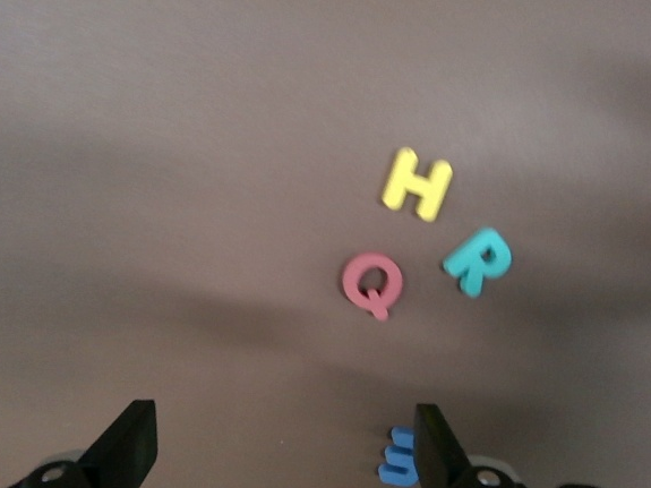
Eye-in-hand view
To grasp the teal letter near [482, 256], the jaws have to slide right.
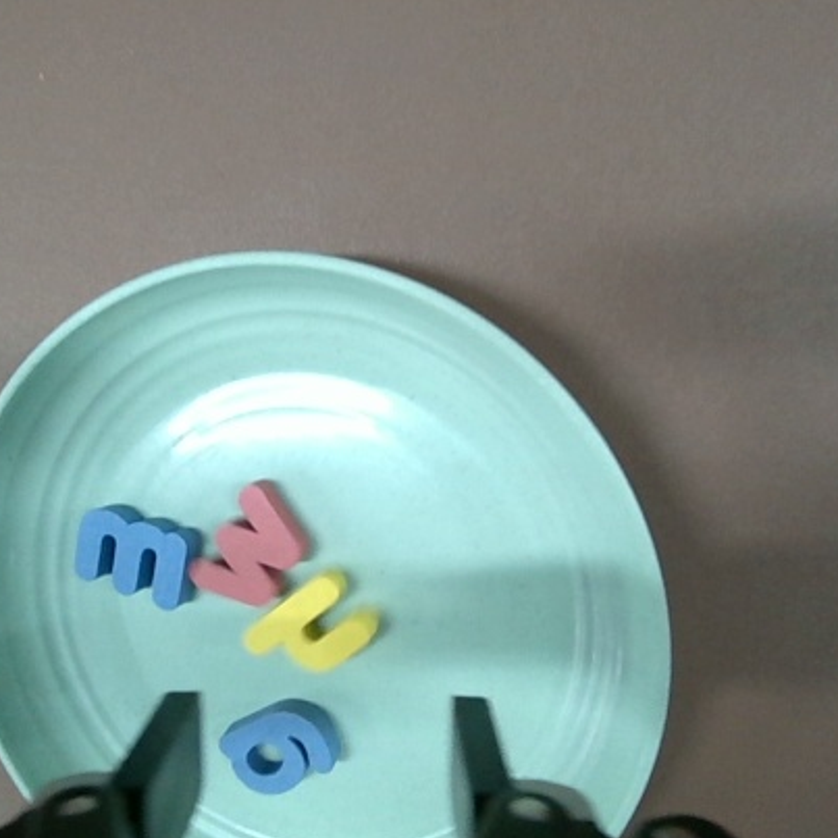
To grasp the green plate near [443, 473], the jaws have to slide right.
